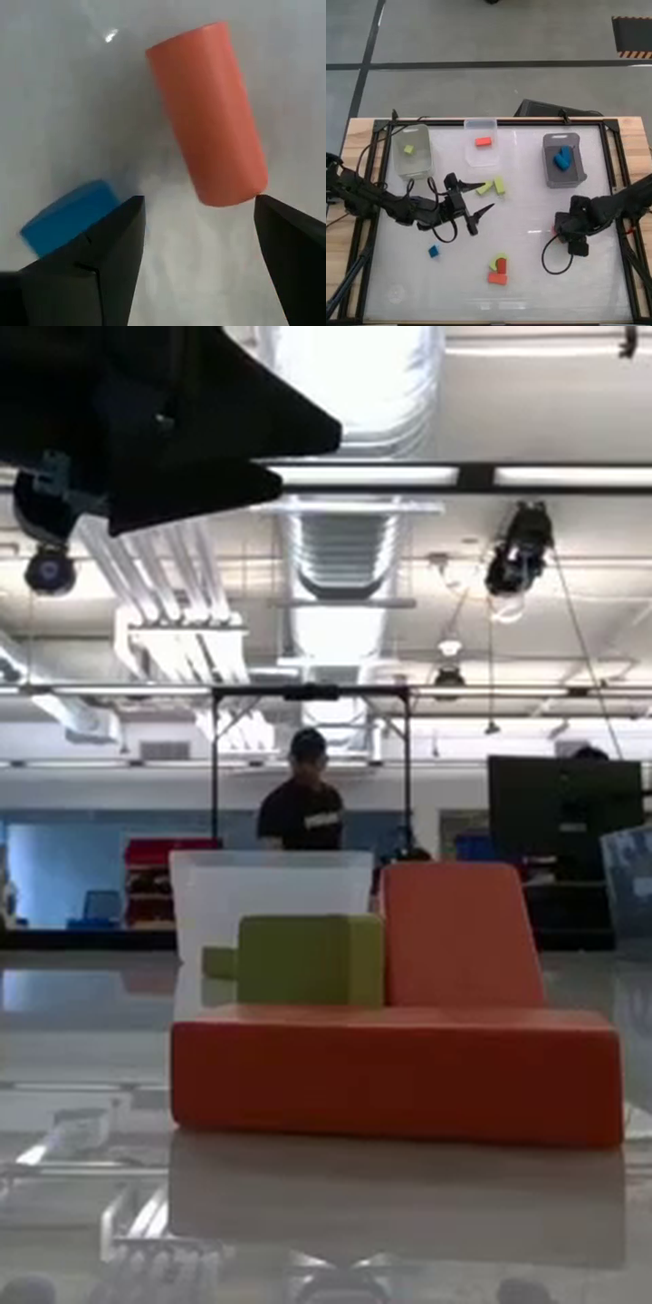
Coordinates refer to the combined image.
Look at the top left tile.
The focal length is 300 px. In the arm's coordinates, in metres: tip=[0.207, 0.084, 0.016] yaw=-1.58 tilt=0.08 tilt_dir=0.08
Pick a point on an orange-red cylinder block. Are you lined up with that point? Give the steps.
Orange-red cylinder block: at (207, 114)
Going straight down, the gripper lands at: (206, 205)
Error right in the image ≈ -0.001 m
Error up in the image ≈ 0.035 m
Image right, in the arm's axes = (cos(yaw), sin(yaw)) = (cos(-1.58), sin(-1.58)) = (-0.009, -1.000)
Image up, in the arm's axes = (-sin(yaw), cos(yaw)) = (1.000, -0.009)
Move = error right × image right + error up × image up = -0.001 × (-0.009, -1.000) + 0.035 × (1.000, -0.009) = (0.035, 0.001) m
Goal = tip + move = (0.207, 0.084) + (0.035, 0.001) = (0.242, 0.085) m
Length of the move = √(0.035² + 0.001²) = 0.035 m
Lined up (within 0.02 m)? 0.035 ≥ 0.02, so no
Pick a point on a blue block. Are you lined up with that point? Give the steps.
Blue block: at (68, 216)
Going straight down, the gripper lands at: (206, 205)
Error right in the image ≈ -0.053 m
Error up in the image ≈ -0.003 m
Image right, in the arm's axes = (cos(yaw), sin(yaw)) = (cos(-1.58), sin(-1.58)) = (-0.009, -1.000)
Image up, in the arm's axes = (-sin(yaw), cos(yaw)) = (1.000, -0.009)
Move = error right × image right + error up × image up = -0.053 × (-0.009, -1.000) + (-0.003) × (1.000, -0.009) = (-0.003, 0.053) m
Goal = tip + move = (0.207, 0.084) + (-0.003, 0.053) = (0.204, 0.137) m
Length of the move = √((-0.003)² + 0.053²) = 0.053 m
Lined up (within 0.02 m)? 0.053 ≥ 0.02, so no
